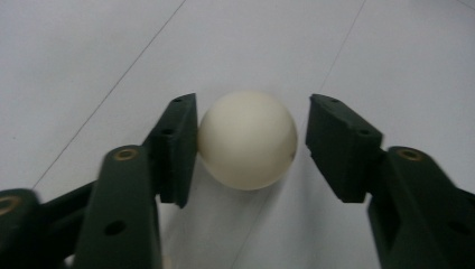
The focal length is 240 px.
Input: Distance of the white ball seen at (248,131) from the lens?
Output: 9.0 cm
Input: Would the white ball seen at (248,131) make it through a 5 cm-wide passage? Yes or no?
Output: yes
